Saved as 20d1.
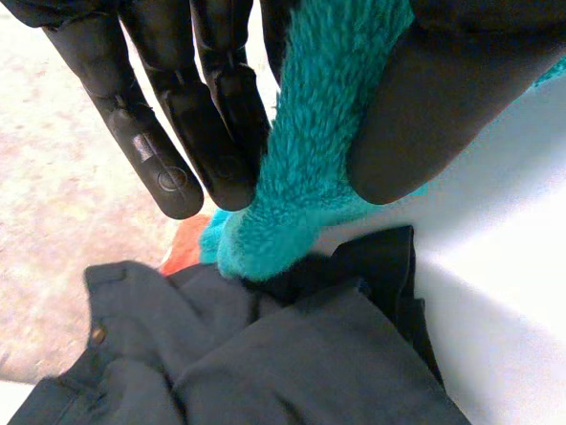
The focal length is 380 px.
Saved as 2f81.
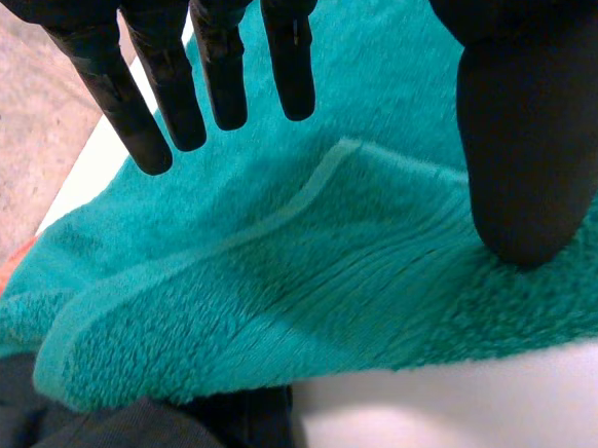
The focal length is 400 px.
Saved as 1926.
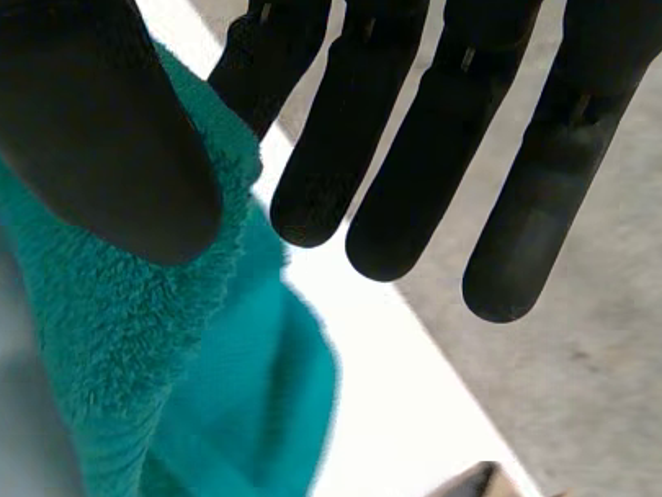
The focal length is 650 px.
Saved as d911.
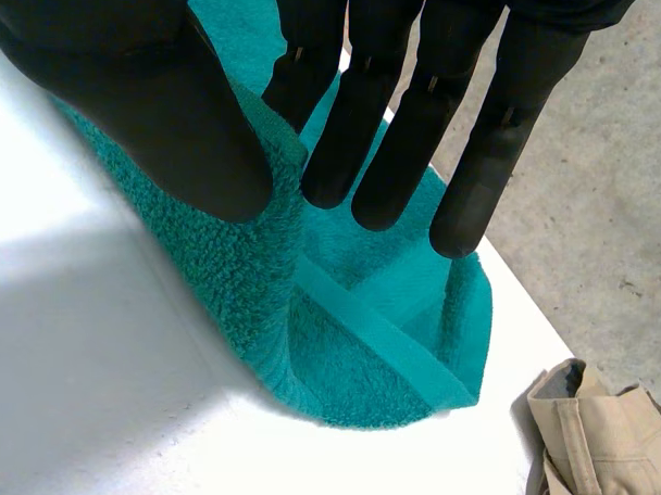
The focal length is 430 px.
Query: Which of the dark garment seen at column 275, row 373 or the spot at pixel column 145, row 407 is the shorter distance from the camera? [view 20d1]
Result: the dark garment seen at column 275, row 373
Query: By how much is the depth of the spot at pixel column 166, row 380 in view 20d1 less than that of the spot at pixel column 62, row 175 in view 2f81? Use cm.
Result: 21 cm
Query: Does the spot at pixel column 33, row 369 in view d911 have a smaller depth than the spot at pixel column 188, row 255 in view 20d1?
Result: yes
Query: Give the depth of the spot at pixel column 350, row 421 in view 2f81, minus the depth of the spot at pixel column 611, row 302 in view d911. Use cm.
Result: -42 cm
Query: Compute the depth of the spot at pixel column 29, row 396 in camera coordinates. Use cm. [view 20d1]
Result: 32 cm
